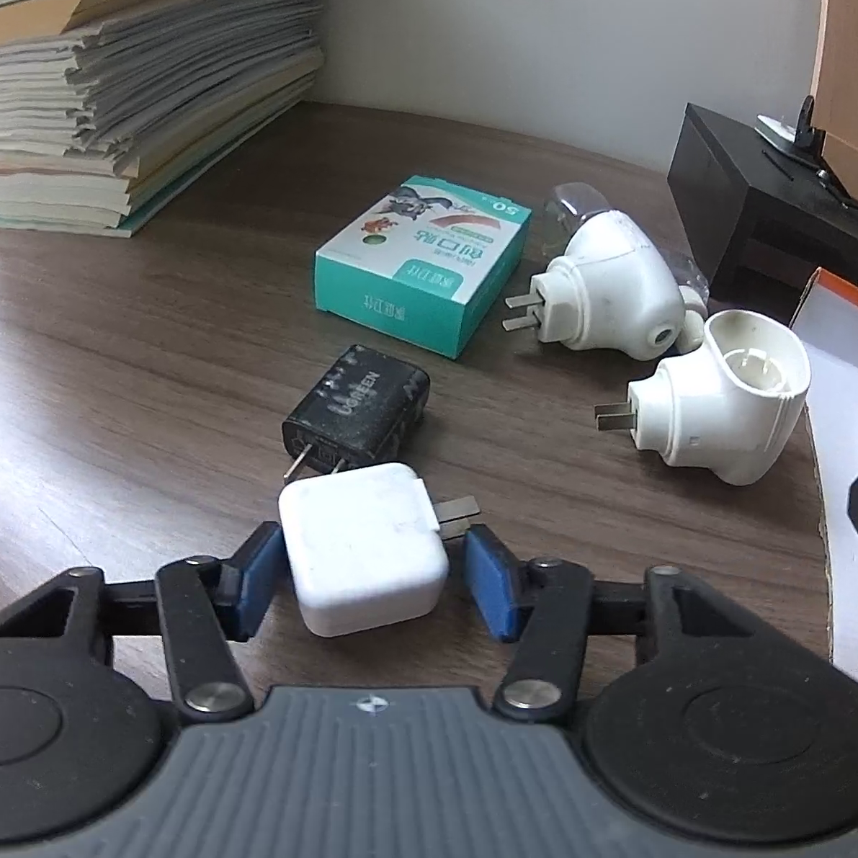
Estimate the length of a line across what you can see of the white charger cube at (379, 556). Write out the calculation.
Real size ≈ 4.5 cm
Opposite edges: (378, 464), (380, 626)
Apparent size = √((380 − 378)² + (626 − 464)²) = 162 px
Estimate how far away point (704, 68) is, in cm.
32.7
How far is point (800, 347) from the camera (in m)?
0.149
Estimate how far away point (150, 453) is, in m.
0.190
